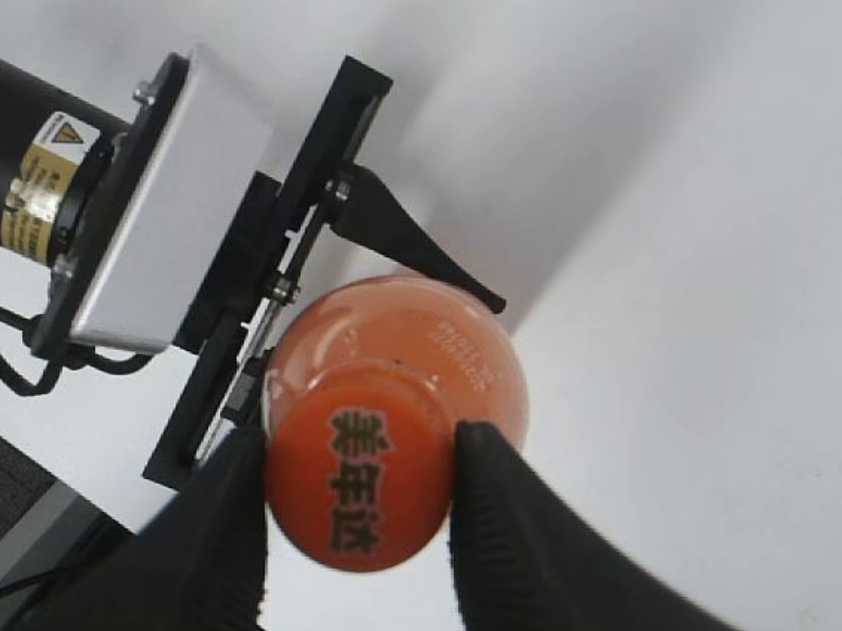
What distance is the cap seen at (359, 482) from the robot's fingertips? 0.010 m
